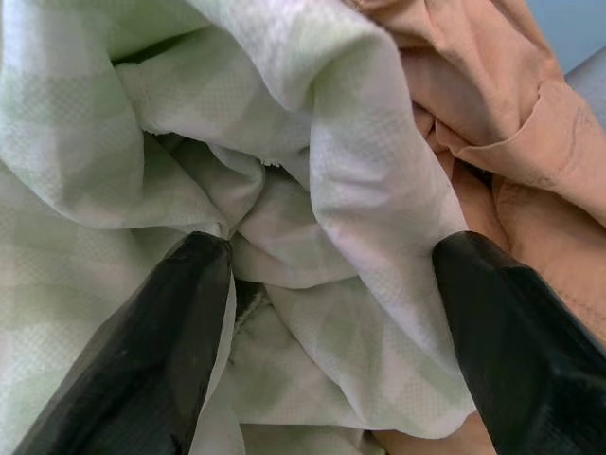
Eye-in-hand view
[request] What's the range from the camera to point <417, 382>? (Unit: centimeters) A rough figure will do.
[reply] 10 cm.
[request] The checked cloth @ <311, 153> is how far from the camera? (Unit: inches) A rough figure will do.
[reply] 3 in.
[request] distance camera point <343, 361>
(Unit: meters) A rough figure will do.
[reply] 0.11 m.
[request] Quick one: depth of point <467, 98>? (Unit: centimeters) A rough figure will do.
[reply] 12 cm.
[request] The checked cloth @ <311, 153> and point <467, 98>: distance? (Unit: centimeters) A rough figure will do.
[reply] 6 cm.
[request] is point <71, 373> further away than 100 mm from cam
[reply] No.
